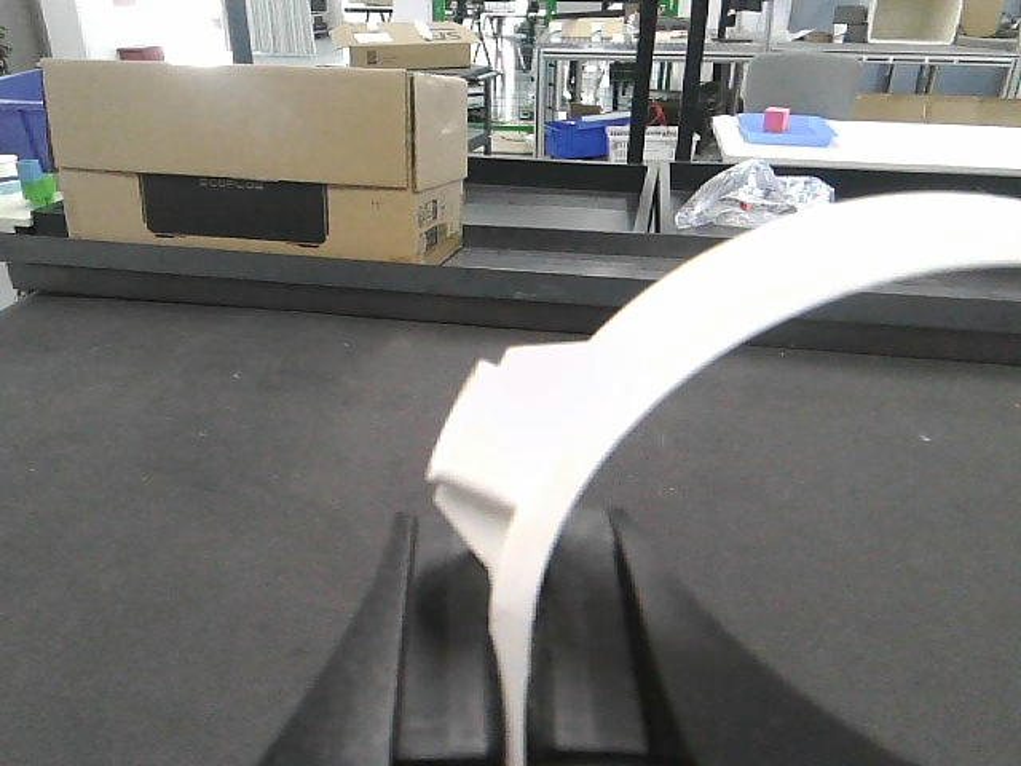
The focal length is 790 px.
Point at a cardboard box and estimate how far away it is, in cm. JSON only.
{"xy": [232, 158], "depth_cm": 94.6}
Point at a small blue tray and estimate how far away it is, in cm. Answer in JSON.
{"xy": [806, 128], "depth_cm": 211.9}
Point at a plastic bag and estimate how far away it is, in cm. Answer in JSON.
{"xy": [742, 198], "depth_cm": 155.9}
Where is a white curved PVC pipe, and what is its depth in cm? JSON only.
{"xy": [536, 422], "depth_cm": 10.0}
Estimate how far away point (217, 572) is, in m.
0.586
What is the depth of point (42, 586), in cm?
57.3
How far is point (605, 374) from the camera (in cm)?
9.6
